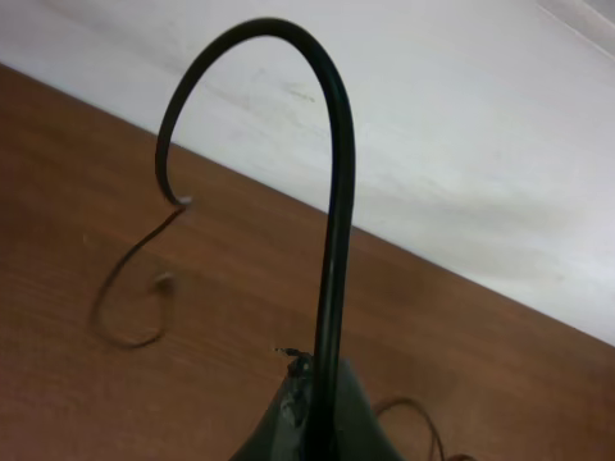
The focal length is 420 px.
**Question:** Given the point at (5, 229) and the point at (491, 306), return the one farther from the camera.
**Answer:** The point at (491, 306).

**Question:** please estimate depth for the point at (309, 306)
**Answer:** 20.6 inches.

**Question:** Depth reading at the point at (73, 163)?
**Answer:** 19.3 inches.

**Question:** From this vantage point, how far off is the point at (9, 270)?
**Answer:** 16.6 inches.

**Question:** How far from the camera would you say the point at (14, 333) is?
**Answer:** 15.9 inches.

**Question:** Can you tell how far the point at (69, 173) is from the camera?
**Answer:** 19.1 inches.

**Question:** Distance of the point at (5, 229) relative to the point at (14, 333)?
**Answer:** 4.3 inches.

**Question:** What is the true 3D distance from the point at (69, 173) to the point at (309, 306)?
**Answer:** 12.5 inches.

